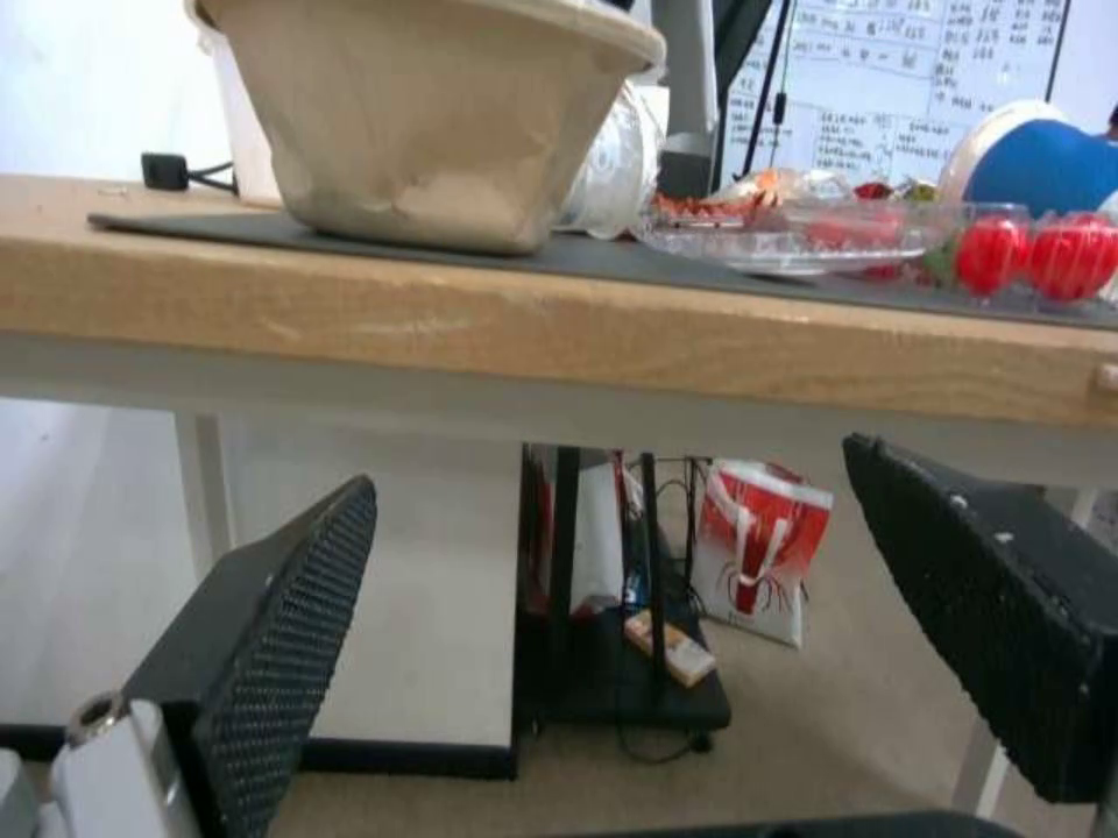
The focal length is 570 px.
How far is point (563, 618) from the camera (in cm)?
106.5
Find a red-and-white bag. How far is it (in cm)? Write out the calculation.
Position in the image: (763, 522)
Edges: (696, 536), (810, 561)
Size in the image = sqrt((810 - 696)**2 + (561 - 536)**2) = 117 px
Real size ~ 26.9 cm
Depth = focal length * real size / size in the image = 570 * 26.9 / 117 = 131.1 cm
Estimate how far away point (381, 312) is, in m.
0.17
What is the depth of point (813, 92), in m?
2.39
